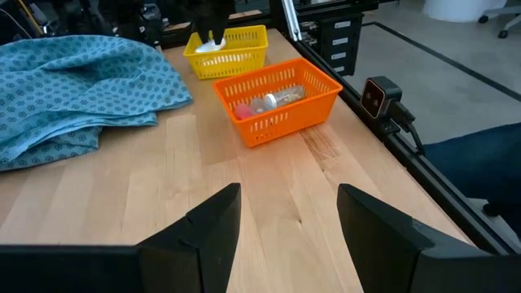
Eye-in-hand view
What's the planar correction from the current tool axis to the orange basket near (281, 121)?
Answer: The gripper should go 13 millimeters right and 31 millimeters down.
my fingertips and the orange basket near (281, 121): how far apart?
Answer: 252 millimeters away.
